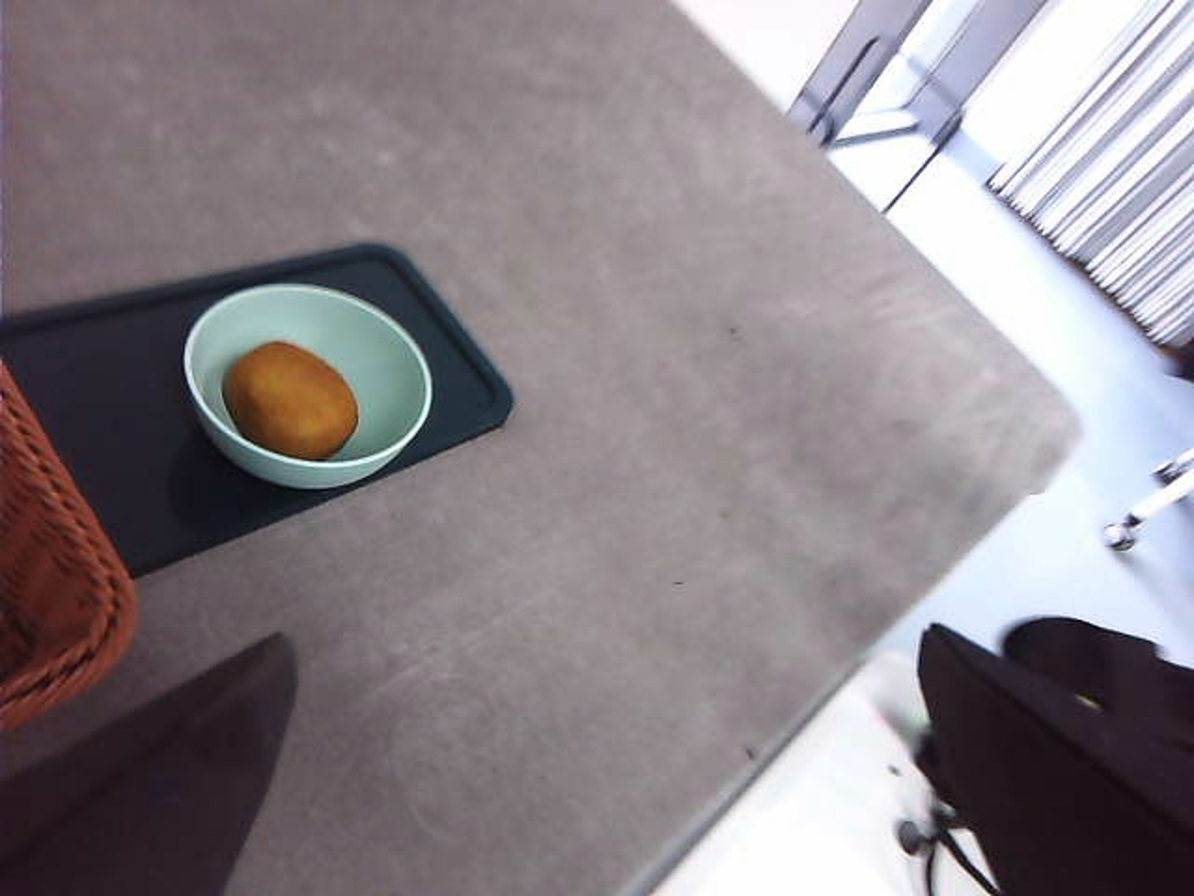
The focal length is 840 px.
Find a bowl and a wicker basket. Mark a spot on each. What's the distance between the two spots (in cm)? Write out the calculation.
Bowl: at (333, 325), depth ≈ 48.5 cm
Wicker basket: at (68, 605), depth ≈ 33.7 cm
Difference in the image plane ≈ 14.4 cm
Depth difference = 48.5 - 33.7 = 14.8 cm
Distance = √(difference in the image plane² + depth difference²) = √(14.4² + 14.8²) = 20.6 cm
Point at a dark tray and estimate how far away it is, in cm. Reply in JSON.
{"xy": [97, 364], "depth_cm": 45.1}
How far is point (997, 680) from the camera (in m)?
0.102
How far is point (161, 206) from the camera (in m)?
0.535
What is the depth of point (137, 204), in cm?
52.8
